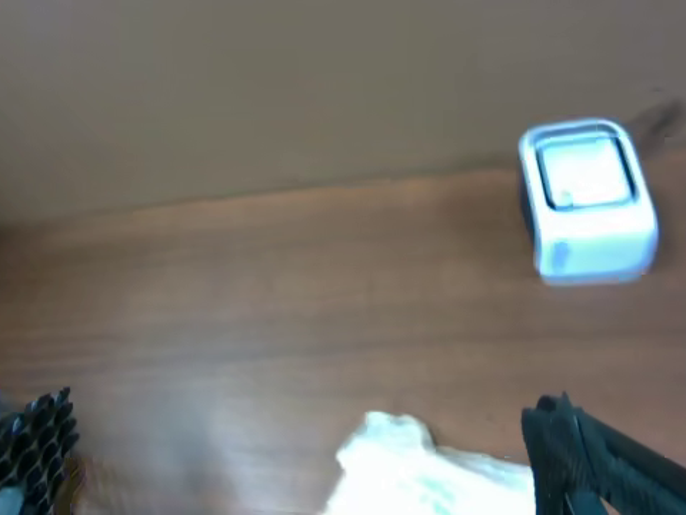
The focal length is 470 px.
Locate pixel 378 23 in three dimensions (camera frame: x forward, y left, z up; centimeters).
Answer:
(45.1, -3.3, 22.5)

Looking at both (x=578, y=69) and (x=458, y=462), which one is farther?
(x=578, y=69)

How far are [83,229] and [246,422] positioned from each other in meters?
0.427

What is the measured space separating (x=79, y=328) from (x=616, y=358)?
546 mm

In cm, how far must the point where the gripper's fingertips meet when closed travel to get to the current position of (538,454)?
4.9

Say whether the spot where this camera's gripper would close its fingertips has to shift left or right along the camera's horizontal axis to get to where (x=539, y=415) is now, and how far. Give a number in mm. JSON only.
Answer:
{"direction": "right", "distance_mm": 49}

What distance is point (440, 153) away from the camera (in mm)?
562

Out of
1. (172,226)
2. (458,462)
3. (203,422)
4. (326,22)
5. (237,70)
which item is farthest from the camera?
(172,226)

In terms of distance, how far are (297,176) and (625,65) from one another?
36.2cm

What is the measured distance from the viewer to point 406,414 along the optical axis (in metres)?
0.390

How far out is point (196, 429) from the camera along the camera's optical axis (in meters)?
0.411

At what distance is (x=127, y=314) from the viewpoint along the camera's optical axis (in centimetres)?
52.1

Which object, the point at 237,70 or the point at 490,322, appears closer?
the point at 490,322

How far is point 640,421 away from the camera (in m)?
0.358

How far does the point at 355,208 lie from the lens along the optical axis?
571 millimetres

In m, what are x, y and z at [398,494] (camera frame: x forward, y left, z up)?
(0.320, -0.037, -0.162)

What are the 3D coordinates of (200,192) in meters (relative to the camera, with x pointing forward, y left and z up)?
(0.618, 0.195, 0.089)

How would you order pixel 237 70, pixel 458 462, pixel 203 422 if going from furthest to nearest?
pixel 237 70
pixel 203 422
pixel 458 462

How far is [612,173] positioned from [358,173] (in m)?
0.273

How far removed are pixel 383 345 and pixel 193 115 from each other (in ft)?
1.119

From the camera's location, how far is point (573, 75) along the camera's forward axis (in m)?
0.483

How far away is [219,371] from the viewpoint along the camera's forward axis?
44.9 centimetres

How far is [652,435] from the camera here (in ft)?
1.153

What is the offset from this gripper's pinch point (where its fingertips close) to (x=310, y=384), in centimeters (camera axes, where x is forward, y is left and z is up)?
(32.9, 2.0, -8.2)

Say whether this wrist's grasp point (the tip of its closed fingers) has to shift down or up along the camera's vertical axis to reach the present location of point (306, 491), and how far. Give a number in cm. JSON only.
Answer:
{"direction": "down", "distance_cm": 15.0}

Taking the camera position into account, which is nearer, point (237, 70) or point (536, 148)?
point (536, 148)

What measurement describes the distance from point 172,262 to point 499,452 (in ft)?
1.365
